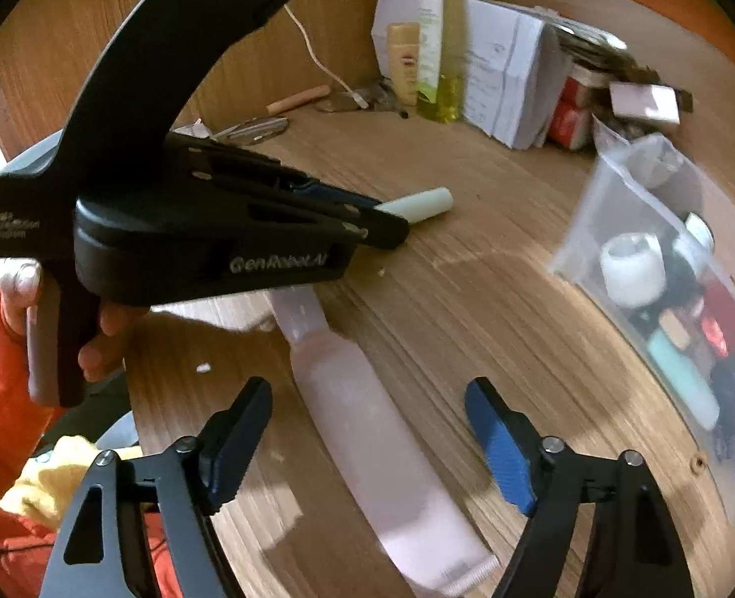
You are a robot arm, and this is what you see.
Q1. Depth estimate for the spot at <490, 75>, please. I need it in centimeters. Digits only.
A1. 20.5

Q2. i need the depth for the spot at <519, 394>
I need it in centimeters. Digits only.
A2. 11.5

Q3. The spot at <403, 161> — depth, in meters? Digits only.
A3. 0.224

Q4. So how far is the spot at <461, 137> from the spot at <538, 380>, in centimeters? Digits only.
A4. 22.9

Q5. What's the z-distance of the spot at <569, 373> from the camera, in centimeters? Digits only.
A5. 11.8

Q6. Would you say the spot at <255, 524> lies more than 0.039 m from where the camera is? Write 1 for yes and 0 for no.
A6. 1

